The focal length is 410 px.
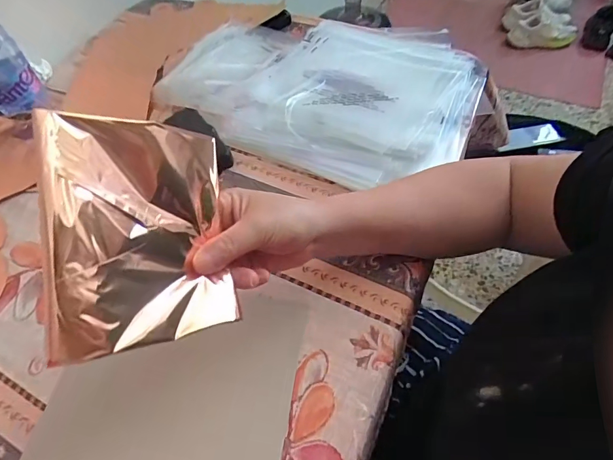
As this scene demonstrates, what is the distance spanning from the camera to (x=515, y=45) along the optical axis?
62.59 inches

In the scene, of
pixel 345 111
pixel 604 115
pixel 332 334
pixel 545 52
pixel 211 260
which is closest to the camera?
pixel 211 260

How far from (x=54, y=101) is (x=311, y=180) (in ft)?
1.302

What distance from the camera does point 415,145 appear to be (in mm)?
452

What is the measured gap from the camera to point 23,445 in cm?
31.6

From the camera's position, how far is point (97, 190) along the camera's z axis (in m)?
0.231

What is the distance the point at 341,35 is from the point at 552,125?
474 mm

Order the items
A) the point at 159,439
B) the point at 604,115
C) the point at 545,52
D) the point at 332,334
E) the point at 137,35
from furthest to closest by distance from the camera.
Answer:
the point at 545,52 → the point at 604,115 → the point at 137,35 → the point at 332,334 → the point at 159,439

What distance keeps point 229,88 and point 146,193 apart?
300 mm

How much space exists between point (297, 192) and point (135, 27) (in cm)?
46.0

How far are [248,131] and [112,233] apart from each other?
28.0 centimetres

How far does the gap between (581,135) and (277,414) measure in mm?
774

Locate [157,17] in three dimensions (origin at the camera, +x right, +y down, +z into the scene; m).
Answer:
(-0.250, -0.356, 0.670)

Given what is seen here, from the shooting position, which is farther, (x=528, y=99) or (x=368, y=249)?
(x=528, y=99)

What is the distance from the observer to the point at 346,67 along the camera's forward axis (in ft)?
1.793

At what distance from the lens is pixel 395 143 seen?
1.480ft

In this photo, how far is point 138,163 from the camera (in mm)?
248

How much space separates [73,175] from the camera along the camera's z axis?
0.725 feet

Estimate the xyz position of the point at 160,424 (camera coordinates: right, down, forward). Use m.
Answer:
(-0.113, 0.150, 0.319)

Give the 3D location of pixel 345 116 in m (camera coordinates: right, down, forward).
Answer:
(0.045, -0.132, 0.476)

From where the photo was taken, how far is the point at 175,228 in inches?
10.57

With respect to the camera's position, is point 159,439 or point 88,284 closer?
point 88,284

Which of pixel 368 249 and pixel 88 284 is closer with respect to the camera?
pixel 88 284
